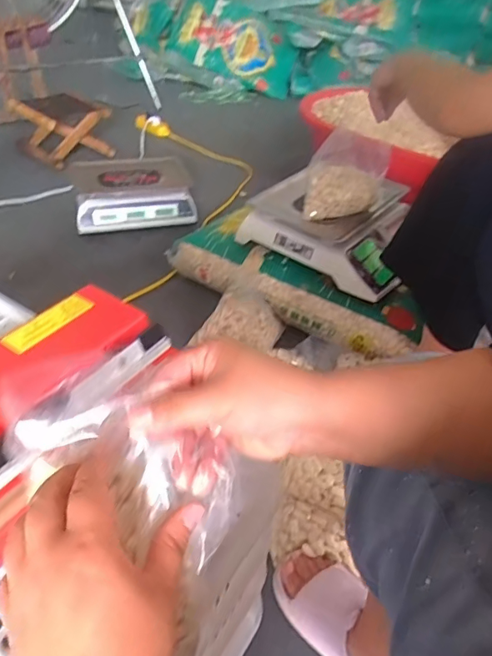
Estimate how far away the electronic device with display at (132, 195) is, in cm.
145.3
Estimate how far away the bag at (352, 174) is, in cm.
101.4
